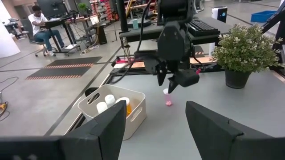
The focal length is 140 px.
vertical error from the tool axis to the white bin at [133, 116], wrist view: down: 7in
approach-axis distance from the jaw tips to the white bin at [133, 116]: 10in
